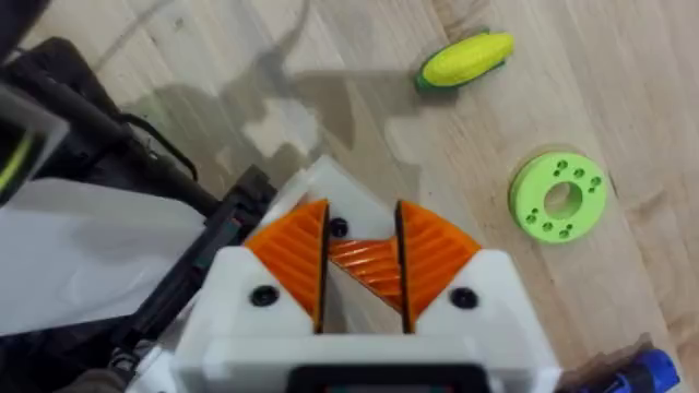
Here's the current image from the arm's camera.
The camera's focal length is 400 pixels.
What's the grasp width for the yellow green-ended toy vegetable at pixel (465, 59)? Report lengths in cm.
3.6cm
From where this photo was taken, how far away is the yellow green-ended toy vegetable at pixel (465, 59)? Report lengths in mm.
331mm
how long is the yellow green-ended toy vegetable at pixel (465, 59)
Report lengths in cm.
9.1cm
